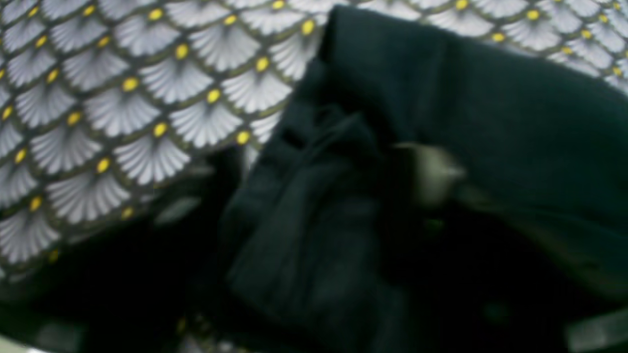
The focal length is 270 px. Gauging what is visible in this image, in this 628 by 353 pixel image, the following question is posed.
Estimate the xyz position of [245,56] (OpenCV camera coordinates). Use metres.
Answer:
(-0.029, -0.051, 0.116)

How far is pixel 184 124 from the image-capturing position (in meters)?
0.11

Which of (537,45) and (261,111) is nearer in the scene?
(261,111)

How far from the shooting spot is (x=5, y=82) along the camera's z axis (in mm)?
111

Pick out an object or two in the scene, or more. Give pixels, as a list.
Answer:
- T-shirt (492,97)

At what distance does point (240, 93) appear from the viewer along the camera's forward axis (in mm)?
106

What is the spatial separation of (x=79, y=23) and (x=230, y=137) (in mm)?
92

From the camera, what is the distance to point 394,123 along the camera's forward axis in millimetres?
94

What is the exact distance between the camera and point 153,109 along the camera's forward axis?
11.0cm

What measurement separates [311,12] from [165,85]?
2.80 inches

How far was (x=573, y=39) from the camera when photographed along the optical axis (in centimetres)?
12.6

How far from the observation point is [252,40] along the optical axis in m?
0.12

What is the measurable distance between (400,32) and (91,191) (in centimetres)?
13.3

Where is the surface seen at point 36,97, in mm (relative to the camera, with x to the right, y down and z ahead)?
(-113, -32, 110)

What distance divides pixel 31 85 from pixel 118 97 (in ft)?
0.12

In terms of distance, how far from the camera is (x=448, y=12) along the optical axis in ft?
0.42
